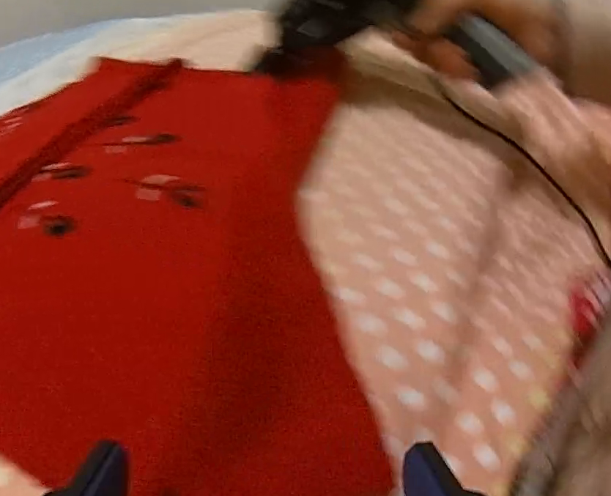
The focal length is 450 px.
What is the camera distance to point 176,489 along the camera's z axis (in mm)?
129

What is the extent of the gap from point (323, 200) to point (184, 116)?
0.147 m

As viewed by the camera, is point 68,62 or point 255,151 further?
point 68,62

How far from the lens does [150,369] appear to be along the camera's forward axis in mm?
162

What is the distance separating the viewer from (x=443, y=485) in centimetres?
8.9

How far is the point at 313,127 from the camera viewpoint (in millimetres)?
302

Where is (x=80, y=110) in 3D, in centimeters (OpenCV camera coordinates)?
(-19.1, -12.8, 34.8)

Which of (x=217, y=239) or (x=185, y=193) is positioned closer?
(x=217, y=239)

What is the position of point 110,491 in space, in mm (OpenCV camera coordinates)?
(-45, 55, 86)

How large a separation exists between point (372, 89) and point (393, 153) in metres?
0.105

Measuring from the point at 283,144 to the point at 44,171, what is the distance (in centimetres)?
18.0

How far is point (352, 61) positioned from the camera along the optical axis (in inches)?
15.45

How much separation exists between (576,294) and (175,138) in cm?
28.8

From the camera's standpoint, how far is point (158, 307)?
185mm

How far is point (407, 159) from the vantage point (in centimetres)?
28.3

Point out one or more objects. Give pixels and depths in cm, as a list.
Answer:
- red knitted sweater (128, 286): 19.5 cm

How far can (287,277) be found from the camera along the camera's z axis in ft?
0.663

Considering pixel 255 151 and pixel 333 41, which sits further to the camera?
pixel 333 41
